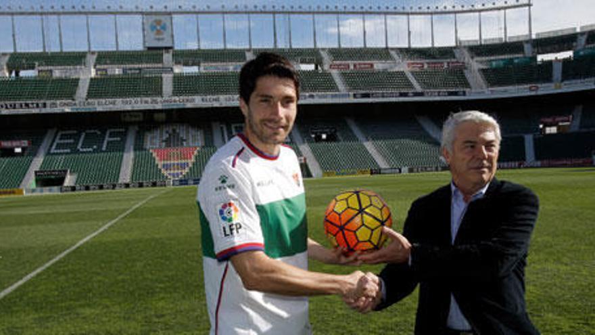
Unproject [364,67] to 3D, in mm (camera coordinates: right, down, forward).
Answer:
(7719, -11599, 51281)

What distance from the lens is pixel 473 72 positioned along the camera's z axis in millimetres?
49469

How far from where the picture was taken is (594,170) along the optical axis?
27422 mm

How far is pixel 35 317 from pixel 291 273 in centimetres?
439

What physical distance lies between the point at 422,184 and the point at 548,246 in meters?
15.7

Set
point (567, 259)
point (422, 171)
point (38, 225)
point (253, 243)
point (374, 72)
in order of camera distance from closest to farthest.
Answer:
point (253, 243)
point (567, 259)
point (38, 225)
point (422, 171)
point (374, 72)

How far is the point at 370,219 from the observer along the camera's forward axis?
306 centimetres

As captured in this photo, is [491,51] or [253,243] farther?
[491,51]

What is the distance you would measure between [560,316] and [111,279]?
5.79 m

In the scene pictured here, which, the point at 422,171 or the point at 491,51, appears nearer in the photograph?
the point at 422,171

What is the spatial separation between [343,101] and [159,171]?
18732 mm

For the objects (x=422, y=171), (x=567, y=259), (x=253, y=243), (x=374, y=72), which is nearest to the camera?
(x=253, y=243)

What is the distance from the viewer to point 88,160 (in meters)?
38.4

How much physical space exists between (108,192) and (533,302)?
2981 centimetres

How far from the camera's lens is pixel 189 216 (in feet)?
44.9

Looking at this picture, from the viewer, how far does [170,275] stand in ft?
21.8

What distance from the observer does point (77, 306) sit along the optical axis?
540 centimetres

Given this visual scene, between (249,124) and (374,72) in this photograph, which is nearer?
(249,124)

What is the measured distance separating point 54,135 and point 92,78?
6.70 m

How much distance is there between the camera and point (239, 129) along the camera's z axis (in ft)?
150

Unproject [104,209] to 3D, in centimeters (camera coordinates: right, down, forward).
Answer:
(-770, 167, 1764)

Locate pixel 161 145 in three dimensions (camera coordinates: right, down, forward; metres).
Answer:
(-12.94, -2.13, 42.22)

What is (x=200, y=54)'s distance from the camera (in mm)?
51250
